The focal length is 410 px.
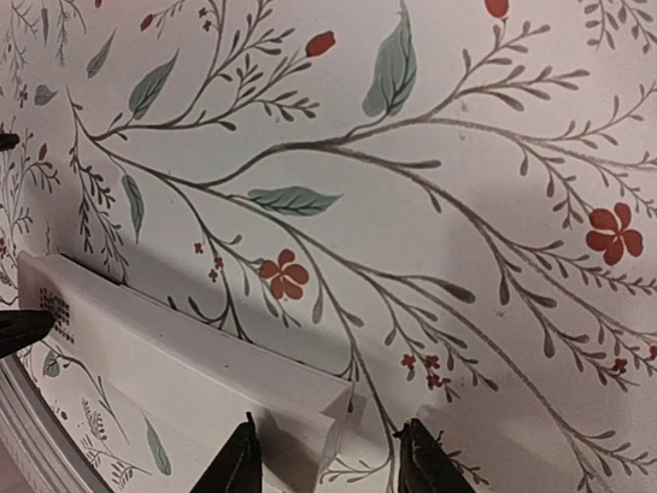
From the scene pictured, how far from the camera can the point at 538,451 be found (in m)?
0.090

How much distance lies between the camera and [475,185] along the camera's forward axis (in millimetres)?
92

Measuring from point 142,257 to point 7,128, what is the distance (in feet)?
0.565

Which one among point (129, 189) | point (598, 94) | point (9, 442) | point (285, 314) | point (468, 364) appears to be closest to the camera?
point (598, 94)

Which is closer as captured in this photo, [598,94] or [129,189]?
[598,94]

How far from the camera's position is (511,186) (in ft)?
0.289

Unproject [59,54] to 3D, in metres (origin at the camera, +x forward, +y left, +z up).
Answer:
(0.169, 0.143, 0.100)

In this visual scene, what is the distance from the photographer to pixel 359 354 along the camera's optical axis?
4.32 inches

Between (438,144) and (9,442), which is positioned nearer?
(438,144)

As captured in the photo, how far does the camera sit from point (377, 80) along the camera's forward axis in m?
0.099

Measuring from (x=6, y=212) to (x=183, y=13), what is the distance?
0.190 m

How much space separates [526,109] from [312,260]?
0.223ft

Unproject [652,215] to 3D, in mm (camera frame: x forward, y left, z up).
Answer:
(73, -74, 6)

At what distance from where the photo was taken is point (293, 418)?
3.58 inches

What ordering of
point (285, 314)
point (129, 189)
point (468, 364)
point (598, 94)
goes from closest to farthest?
point (598, 94), point (468, 364), point (285, 314), point (129, 189)

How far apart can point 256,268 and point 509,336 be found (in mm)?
74

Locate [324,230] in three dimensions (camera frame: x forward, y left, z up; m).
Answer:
(0.110, 0.001, 0.004)

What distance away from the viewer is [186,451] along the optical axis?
0.490 ft

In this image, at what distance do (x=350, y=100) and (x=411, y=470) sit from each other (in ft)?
0.301

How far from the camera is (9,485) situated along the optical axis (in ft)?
1.045

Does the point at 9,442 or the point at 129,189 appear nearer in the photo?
the point at 129,189

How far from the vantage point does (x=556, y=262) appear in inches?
3.35
